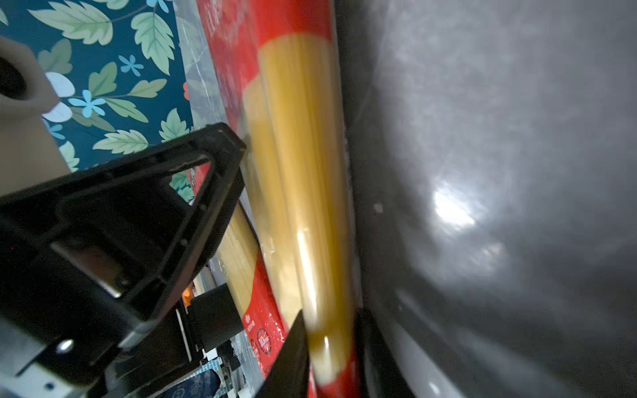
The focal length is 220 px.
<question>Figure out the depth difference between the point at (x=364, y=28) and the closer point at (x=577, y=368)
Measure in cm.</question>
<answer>2</answer>
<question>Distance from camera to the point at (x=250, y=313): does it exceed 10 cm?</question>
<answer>yes</answer>
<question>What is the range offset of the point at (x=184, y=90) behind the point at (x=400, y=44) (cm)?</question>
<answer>34</answer>
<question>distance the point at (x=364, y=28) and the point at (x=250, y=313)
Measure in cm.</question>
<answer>24</answer>
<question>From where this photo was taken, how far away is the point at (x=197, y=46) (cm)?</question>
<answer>24</answer>
